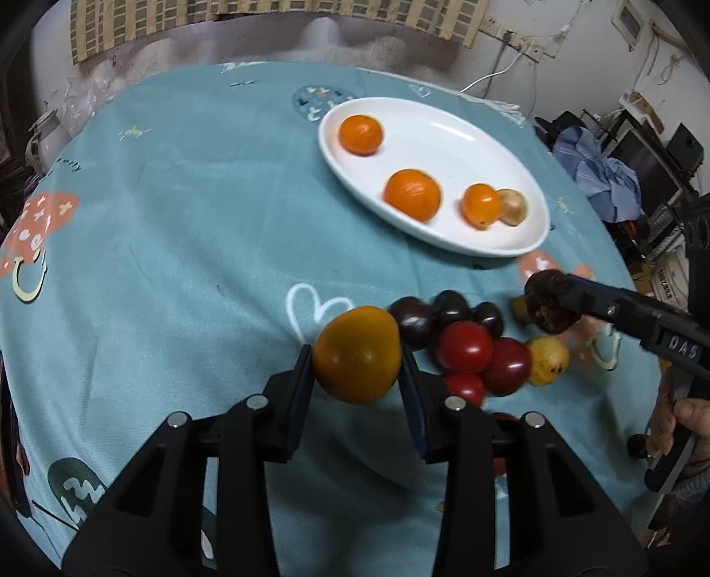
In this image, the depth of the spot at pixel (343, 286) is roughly 17.9 cm.
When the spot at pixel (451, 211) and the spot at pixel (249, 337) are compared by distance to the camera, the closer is the spot at pixel (249, 337).
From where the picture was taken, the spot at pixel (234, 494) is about 4.1 cm away.
